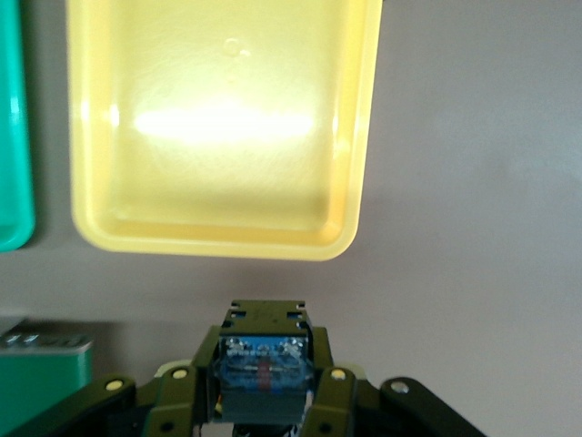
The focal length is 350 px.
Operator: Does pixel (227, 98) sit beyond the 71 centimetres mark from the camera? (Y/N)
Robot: N
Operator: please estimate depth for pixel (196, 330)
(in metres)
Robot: I'd say 0.377 metres.
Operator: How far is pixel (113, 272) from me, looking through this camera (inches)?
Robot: Close to 14.0 inches.
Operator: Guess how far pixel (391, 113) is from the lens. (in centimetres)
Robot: Somewhere near 36.3 centimetres.
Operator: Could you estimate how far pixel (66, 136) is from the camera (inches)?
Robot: About 12.9 inches.
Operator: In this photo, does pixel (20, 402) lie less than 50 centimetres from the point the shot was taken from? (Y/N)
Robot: Y
